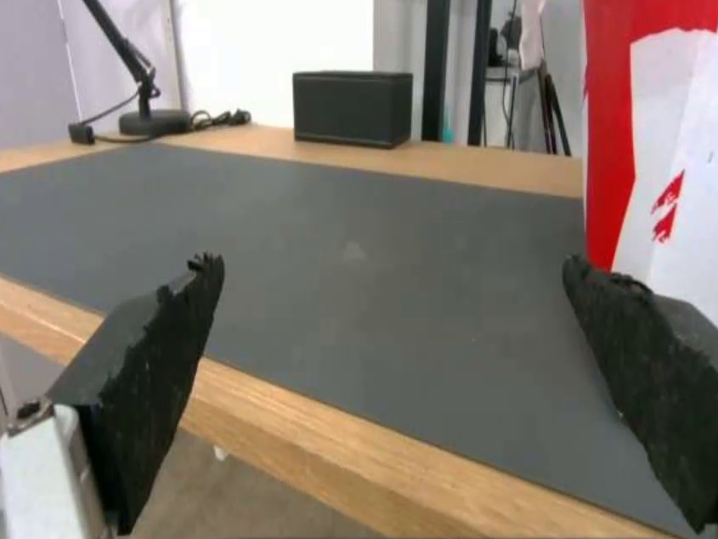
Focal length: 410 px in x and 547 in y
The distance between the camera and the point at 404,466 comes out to 0.20 meters.
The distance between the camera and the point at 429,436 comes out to 0.21 meters.
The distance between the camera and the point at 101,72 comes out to 1.15 meters.
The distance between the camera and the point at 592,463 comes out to 0.20 meters.
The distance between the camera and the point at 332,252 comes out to 0.39 meters.
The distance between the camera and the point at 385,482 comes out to 0.20 meters.
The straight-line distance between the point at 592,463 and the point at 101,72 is 1.34 meters.
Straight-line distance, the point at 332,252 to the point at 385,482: 0.22 meters.
